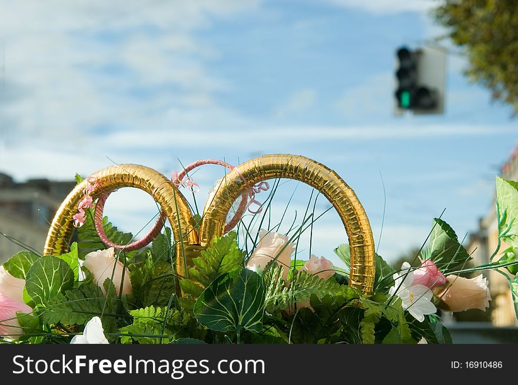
how wide would u say the white artificial rose at (272,251) is
Answer in cm.
=> 6.1 centimetres
Hey, how wide's the pink artificial rose at (464,294) in cm?
=> 4.6 centimetres
distance from the white artificial rose at (272,251) to the pink artificial rose at (464,294) in cm?
=> 30.4 centimetres
distance camera the gold ring decoration at (222,208)
Answer in cm.
=> 110.0 centimetres
How far is the pink artificial rose at (464,294) from me, looking through this camera in cm?
=> 122.7 centimetres
